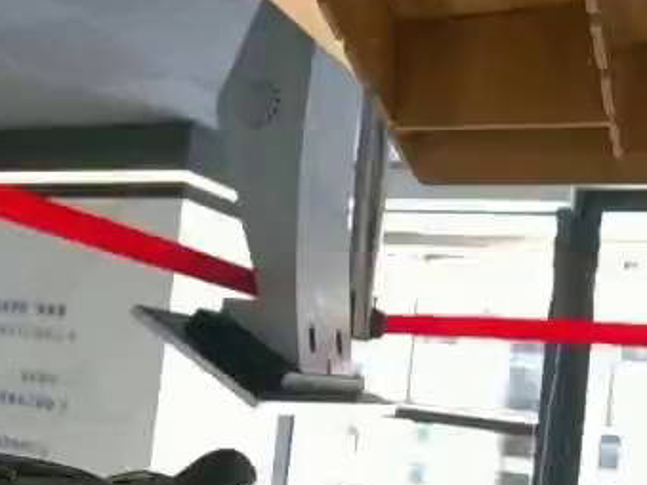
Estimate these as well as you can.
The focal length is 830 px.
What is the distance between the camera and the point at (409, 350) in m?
3.66 m

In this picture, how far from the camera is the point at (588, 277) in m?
3.52 m

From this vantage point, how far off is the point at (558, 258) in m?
3.57 m

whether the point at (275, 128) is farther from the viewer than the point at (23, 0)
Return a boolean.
False

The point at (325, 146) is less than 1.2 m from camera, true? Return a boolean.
False

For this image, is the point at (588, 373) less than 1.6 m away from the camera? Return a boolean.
False

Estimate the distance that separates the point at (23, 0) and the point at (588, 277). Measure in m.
2.41 m

